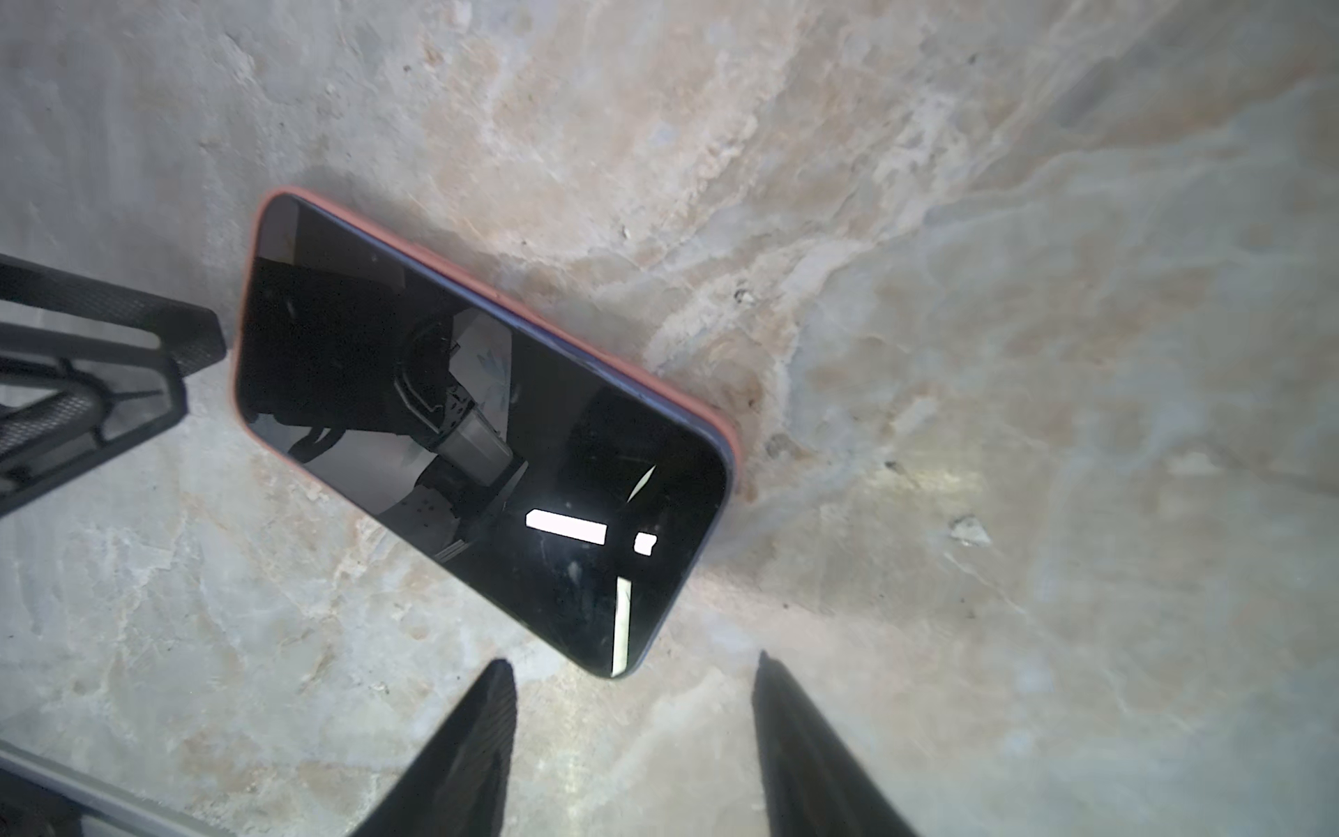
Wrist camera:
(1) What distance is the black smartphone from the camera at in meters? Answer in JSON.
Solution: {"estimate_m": 0.121}
